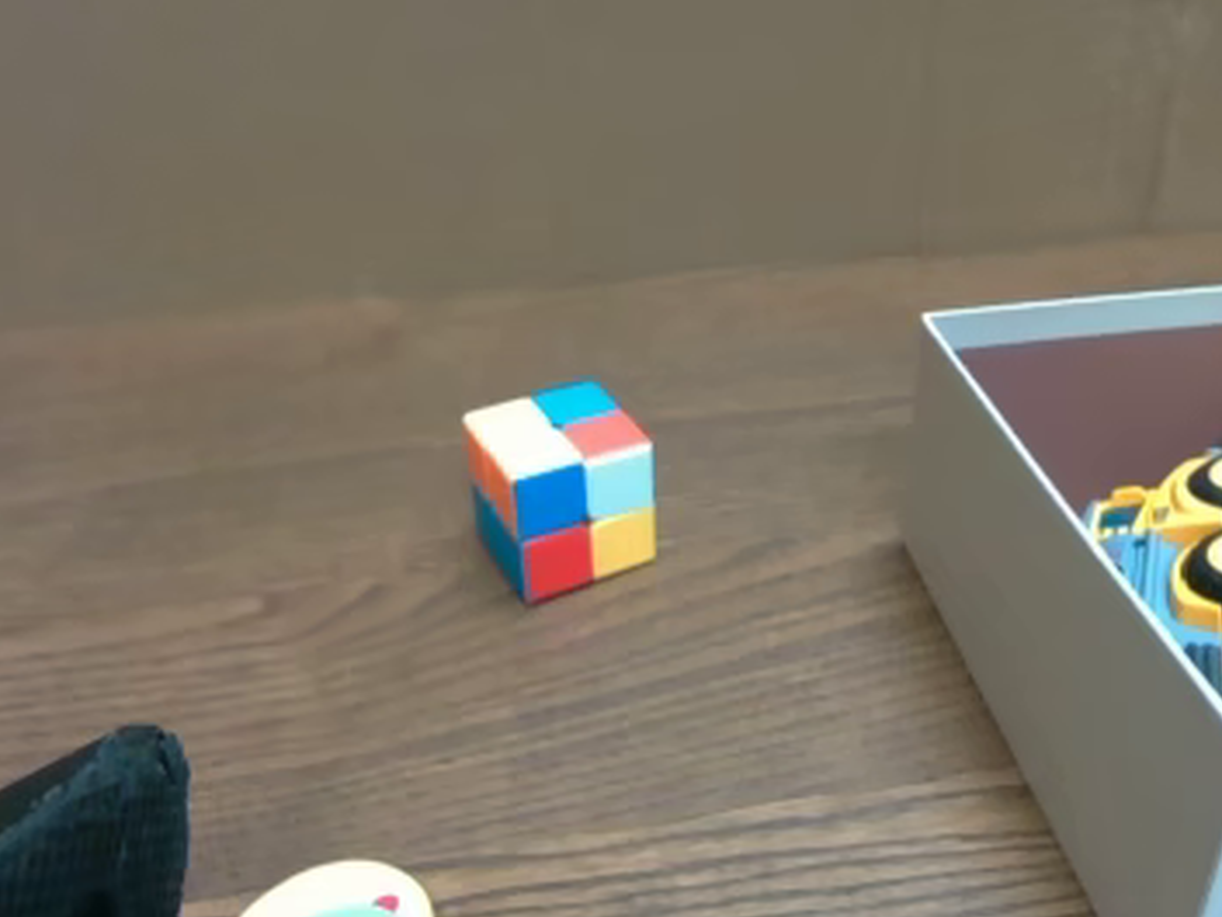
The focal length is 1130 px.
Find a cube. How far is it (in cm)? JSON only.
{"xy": [557, 446], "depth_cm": 37.2}
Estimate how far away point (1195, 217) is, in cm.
67.4
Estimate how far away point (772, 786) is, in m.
0.313
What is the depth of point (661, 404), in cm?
49.6
